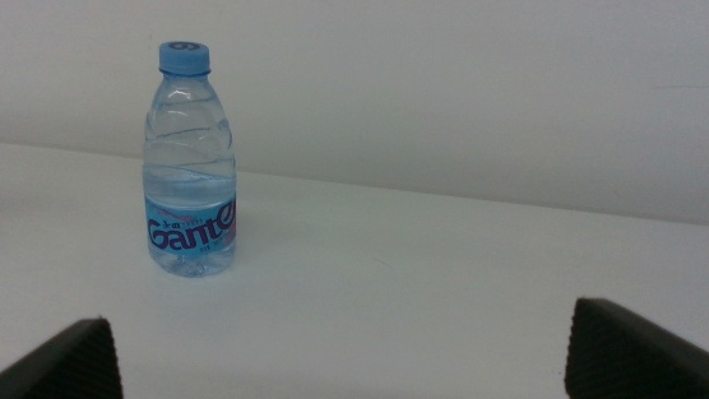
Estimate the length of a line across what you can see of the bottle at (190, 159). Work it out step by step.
Physical size ~ 6.0 cm
Endpoints: (144, 159), (233, 159)
Size in the image = 233 - 144 = 89 px
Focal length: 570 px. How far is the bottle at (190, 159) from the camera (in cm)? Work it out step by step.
Distance from the camera = focal length * physical size / size in the image = 570 * 6.0 / 89 = 38.4 cm
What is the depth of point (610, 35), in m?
0.557
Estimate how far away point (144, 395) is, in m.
0.332
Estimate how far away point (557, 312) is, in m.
0.445
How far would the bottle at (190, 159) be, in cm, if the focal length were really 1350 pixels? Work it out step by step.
Distance from the camera = focal length * physical size / size in the image = 1350 * 6.0 / 89 = 91.0 cm
